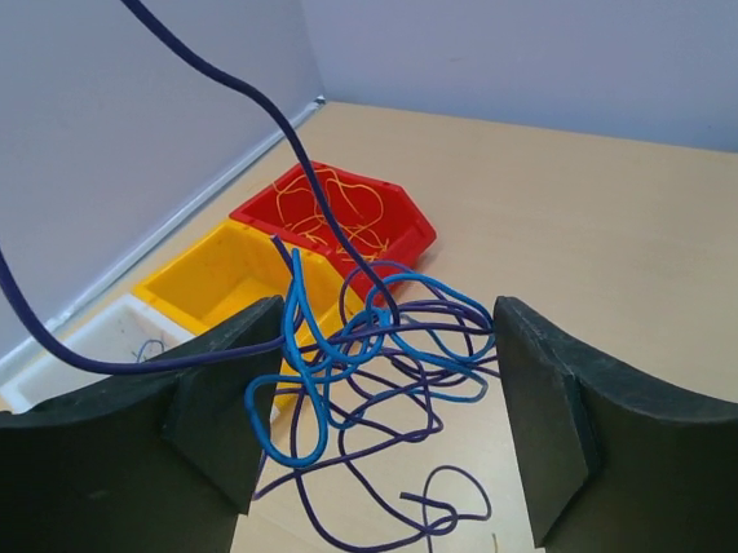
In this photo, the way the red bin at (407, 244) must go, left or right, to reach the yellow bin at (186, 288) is left.
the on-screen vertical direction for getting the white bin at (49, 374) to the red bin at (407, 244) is up
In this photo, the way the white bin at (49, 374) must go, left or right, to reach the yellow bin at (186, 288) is right.
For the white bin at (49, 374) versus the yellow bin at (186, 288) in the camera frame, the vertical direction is down.
